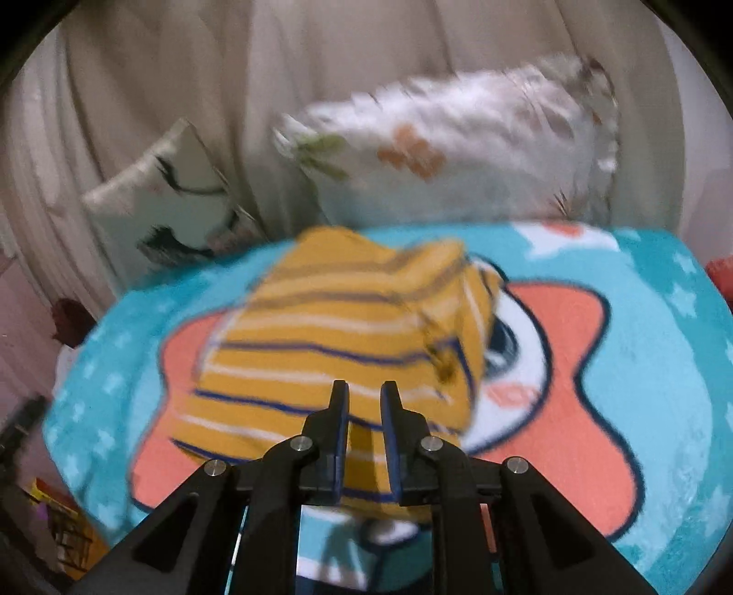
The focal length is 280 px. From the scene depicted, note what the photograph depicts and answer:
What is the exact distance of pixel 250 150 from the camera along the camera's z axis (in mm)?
380

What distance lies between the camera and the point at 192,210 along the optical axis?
37.1cm

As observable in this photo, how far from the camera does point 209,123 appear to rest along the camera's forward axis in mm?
327

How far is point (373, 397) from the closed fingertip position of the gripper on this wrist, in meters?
0.033

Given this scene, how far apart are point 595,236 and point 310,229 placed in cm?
45.9

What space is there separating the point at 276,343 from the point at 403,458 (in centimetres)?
14.6

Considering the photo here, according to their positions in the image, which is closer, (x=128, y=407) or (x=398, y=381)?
(x=398, y=381)

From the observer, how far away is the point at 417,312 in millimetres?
180

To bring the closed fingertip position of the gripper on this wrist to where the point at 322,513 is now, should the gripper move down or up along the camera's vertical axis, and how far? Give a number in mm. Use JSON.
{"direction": "down", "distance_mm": 90}

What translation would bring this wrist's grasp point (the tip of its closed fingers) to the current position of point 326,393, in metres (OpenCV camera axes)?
(-0.023, 0.012, 0.038)

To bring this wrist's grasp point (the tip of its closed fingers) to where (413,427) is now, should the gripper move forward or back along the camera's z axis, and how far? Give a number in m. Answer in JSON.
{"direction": "back", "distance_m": 0.045}

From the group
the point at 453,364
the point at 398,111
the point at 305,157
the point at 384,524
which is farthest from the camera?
the point at 305,157

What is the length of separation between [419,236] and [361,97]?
21.1cm

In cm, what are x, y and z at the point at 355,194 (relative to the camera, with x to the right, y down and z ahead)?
(-0.9, -16.7, 36.8)

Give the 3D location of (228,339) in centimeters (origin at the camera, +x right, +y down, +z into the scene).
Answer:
(-10.7, 2.0, 20.8)

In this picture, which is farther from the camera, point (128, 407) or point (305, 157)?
point (305, 157)

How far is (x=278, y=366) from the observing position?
18.5 cm

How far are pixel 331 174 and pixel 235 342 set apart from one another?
0.878 feet

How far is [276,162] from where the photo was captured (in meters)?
0.390

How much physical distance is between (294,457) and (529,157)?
0.374 metres

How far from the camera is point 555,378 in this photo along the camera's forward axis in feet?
0.567

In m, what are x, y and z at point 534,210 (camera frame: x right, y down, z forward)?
(0.233, -0.142, 0.313)

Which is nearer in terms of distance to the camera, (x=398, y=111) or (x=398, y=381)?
(x=398, y=381)

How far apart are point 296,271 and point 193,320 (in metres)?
0.211

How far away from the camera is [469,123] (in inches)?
10.15

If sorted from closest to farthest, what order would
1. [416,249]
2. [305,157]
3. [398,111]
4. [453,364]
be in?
[453,364] → [416,249] → [398,111] → [305,157]

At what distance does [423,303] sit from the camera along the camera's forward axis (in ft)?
0.619
